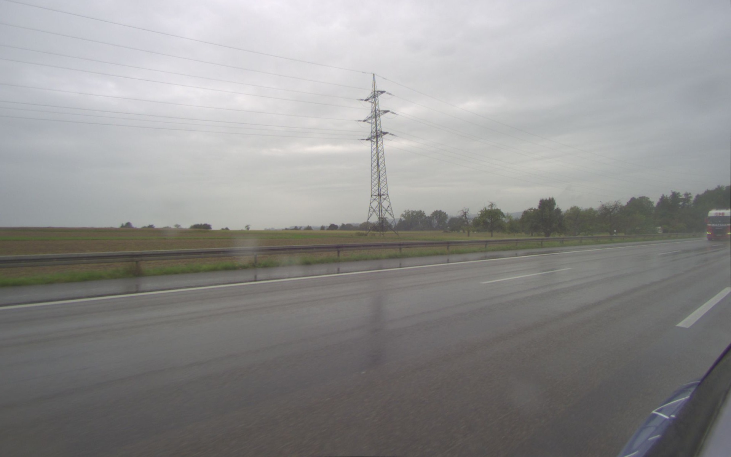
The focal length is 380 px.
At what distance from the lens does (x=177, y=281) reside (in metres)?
12.5

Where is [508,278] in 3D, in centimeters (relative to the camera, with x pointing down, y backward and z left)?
(149, -1088, -425)

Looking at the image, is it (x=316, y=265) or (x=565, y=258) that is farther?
(x=565, y=258)

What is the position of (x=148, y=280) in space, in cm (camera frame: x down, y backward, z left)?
(148, -1027, 577)

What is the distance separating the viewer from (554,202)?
68628 millimetres

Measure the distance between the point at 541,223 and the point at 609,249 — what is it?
160ft

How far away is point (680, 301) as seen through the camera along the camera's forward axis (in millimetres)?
7444

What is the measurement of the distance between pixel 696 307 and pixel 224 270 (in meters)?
12.1

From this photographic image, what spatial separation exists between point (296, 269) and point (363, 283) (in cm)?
402

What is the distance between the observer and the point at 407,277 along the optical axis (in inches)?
424

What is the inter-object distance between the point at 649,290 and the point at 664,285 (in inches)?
50.8

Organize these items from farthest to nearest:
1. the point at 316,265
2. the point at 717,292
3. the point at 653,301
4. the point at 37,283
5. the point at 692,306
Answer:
the point at 316,265
the point at 37,283
the point at 717,292
the point at 653,301
the point at 692,306

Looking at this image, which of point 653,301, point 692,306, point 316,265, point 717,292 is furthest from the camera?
point 316,265

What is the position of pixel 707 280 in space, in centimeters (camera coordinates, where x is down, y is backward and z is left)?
(149, -1032, -946)

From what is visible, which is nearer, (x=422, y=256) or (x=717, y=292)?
(x=717, y=292)

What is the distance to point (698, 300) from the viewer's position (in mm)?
7381

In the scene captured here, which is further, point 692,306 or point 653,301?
point 653,301

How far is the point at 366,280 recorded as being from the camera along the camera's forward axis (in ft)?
33.5

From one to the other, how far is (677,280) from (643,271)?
2235 mm

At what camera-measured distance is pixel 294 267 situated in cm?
1334

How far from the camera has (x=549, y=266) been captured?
13809mm

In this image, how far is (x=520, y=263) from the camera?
14875 millimetres

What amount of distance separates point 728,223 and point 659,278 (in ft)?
175
